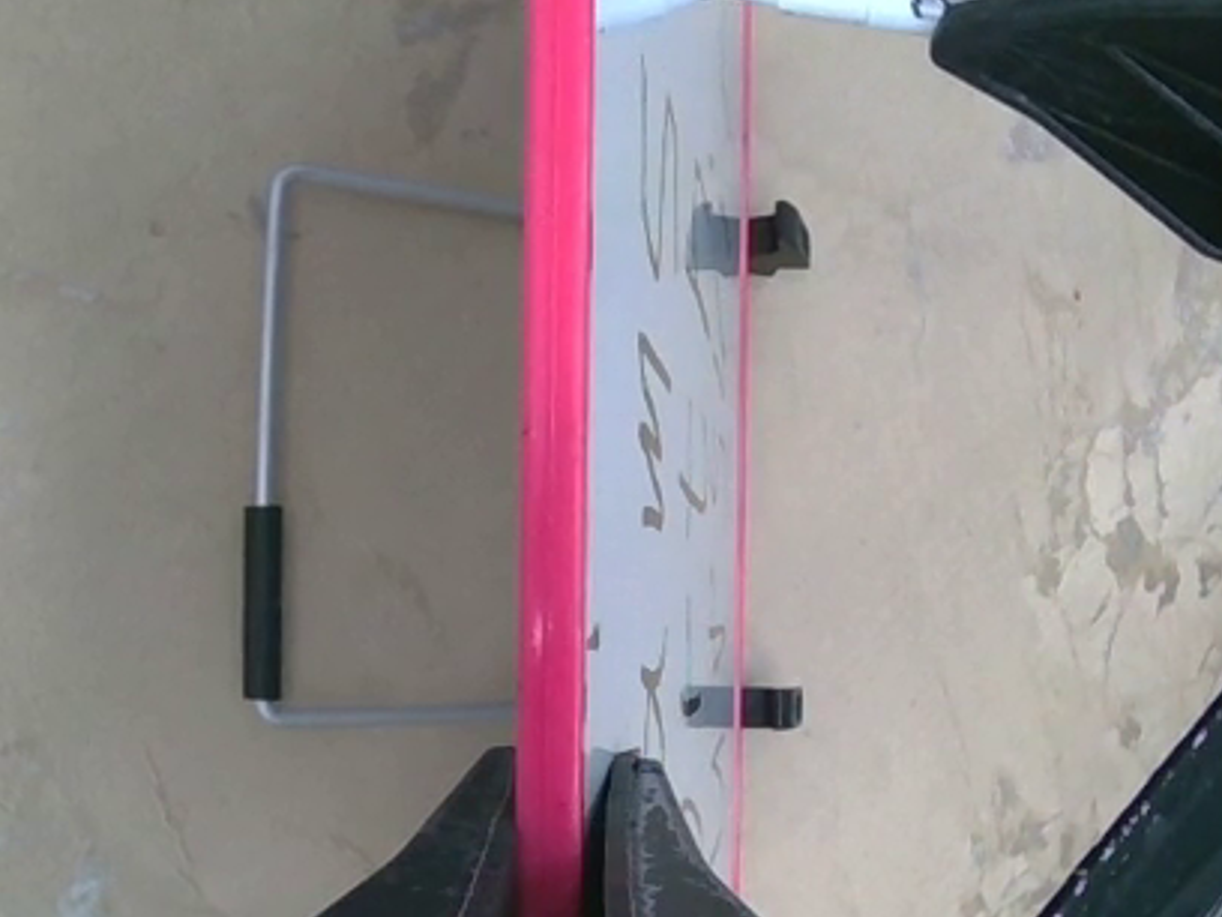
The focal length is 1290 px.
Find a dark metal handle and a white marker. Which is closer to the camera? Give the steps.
Dark metal handle: pixel (262, 519), depth ≈ 35.2 cm
White marker: pixel (879, 4), depth ≈ 28.0 cm
Comparison: 28.0 < 35.2
Closer: white marker
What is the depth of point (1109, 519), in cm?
52.4
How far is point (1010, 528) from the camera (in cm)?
49.6
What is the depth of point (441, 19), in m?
0.379
